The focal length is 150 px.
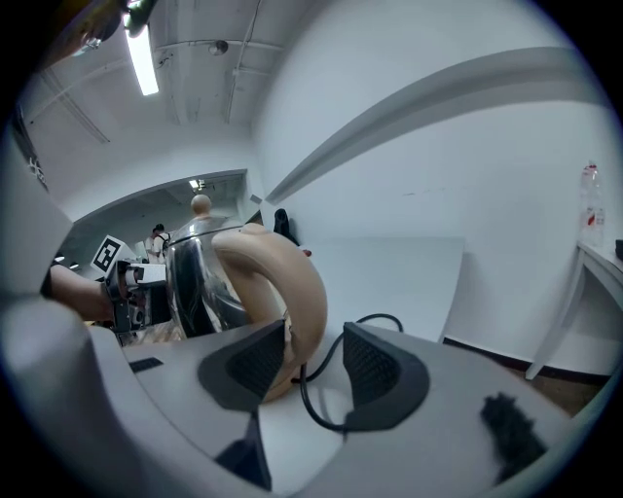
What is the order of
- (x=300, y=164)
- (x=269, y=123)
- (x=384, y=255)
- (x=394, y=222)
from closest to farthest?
1. (x=384, y=255)
2. (x=394, y=222)
3. (x=300, y=164)
4. (x=269, y=123)

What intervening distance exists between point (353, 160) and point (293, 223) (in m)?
1.313

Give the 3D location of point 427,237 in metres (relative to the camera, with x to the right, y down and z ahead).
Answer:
(0.605, -0.053, 0.656)

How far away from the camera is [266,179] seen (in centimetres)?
217.6

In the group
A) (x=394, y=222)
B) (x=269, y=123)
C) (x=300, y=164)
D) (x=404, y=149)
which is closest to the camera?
(x=404, y=149)

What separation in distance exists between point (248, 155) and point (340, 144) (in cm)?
214.6

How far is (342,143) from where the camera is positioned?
964 millimetres

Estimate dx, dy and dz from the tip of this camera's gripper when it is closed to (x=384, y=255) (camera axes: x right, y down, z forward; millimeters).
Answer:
(290, -23, 441)

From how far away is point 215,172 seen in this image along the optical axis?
6.810 ft

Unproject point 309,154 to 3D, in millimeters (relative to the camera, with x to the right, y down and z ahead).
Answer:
(-29, -789, 1113)

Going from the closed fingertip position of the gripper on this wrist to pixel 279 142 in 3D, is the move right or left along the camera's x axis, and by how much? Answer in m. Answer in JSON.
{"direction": "left", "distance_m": 0.375}

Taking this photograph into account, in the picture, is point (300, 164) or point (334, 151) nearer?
point (334, 151)

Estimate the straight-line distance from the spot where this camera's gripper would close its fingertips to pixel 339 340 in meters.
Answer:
0.128

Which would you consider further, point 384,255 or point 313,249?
point 313,249

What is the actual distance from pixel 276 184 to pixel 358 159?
124.7 cm

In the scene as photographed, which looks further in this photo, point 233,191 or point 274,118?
point 233,191

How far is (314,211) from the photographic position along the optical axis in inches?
61.82

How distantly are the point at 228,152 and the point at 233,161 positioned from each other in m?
0.218

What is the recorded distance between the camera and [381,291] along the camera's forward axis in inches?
12.15

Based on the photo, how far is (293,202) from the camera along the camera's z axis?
6.324 ft

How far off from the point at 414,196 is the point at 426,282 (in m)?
0.618

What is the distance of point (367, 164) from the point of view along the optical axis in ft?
2.867

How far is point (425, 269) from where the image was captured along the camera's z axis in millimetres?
344

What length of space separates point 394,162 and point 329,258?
67.4 cm

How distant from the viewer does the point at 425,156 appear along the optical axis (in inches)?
22.12

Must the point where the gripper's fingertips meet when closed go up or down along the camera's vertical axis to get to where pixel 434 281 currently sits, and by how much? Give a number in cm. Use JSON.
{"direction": "down", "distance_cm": 2.5}

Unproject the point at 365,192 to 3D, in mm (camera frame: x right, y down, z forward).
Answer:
(372, -392, 963)
